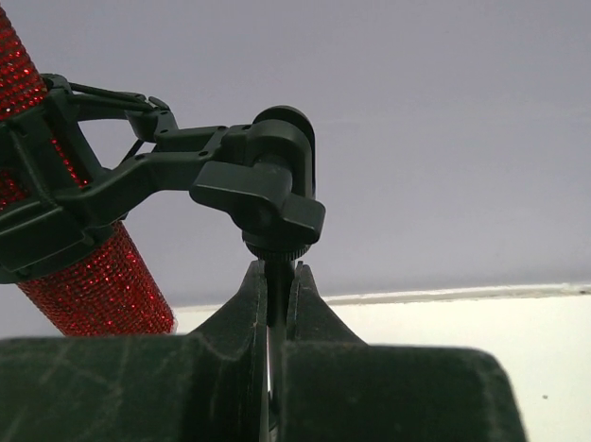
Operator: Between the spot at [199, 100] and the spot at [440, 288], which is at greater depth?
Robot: The spot at [440, 288]
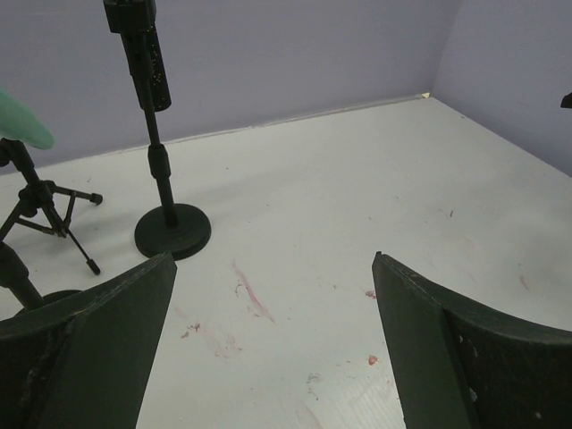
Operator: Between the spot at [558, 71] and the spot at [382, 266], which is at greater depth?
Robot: The spot at [558, 71]
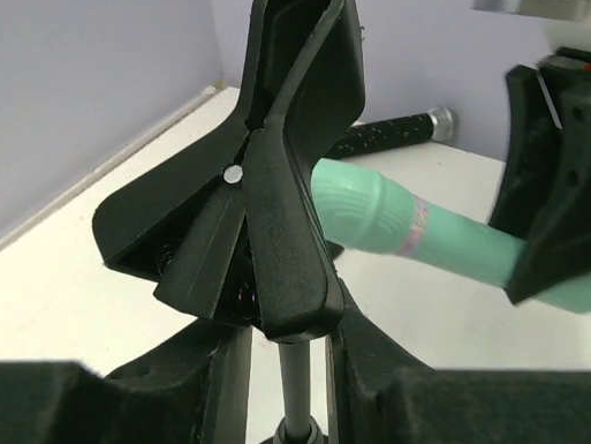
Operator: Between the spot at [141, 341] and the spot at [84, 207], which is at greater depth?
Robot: The spot at [84, 207]
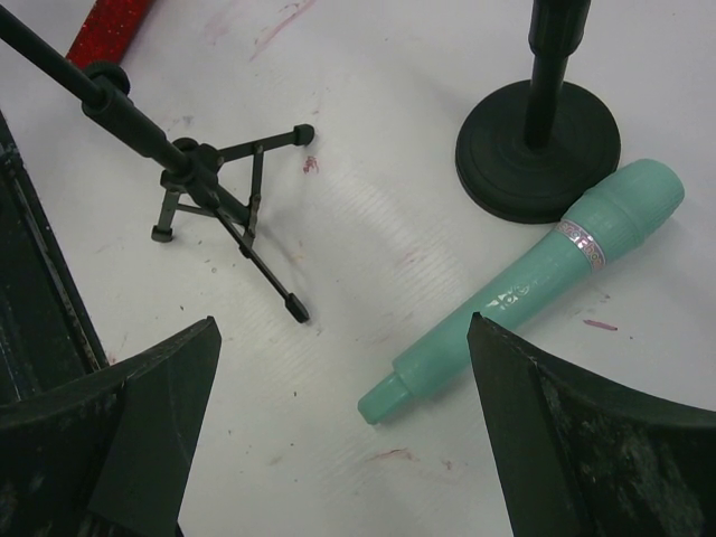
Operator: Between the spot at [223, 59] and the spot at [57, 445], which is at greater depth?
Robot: The spot at [223, 59]
